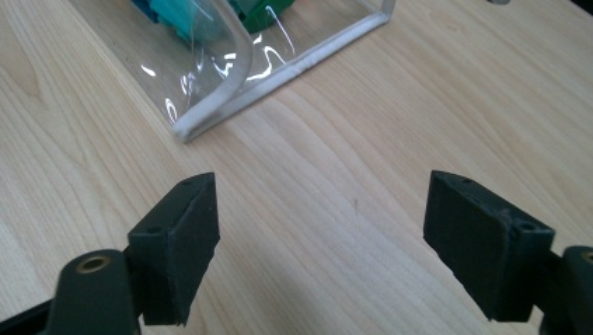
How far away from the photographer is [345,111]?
20.4 centimetres

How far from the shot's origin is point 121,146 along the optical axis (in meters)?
0.162

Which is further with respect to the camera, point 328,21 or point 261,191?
point 328,21

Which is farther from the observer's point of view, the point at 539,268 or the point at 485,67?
the point at 485,67

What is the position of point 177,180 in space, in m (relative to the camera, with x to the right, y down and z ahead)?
(-0.063, 0.007, 0.161)

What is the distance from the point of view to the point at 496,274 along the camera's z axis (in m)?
0.067

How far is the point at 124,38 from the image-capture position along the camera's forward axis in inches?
7.61

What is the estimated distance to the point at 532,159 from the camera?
0.724ft

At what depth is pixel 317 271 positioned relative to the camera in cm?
15.4

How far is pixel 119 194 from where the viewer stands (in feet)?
0.497

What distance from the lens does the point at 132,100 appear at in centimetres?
17.6

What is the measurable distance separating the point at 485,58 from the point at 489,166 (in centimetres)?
11.2

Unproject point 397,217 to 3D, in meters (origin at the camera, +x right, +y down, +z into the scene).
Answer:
(0.058, 0.029, 0.177)

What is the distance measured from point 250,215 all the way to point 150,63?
115mm

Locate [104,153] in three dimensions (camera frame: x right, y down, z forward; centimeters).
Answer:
(-10.1, -0.7, 15.9)

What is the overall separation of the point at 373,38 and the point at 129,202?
0.689 ft

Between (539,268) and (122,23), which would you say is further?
(122,23)

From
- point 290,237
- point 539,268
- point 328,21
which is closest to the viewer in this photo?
point 539,268

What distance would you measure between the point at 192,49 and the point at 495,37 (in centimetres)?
26.8

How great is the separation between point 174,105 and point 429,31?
22.1cm

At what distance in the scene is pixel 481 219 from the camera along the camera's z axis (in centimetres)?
7.2

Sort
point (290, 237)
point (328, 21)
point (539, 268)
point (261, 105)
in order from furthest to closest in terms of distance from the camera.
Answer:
1. point (328, 21)
2. point (261, 105)
3. point (290, 237)
4. point (539, 268)

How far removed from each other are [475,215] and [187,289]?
0.234ft
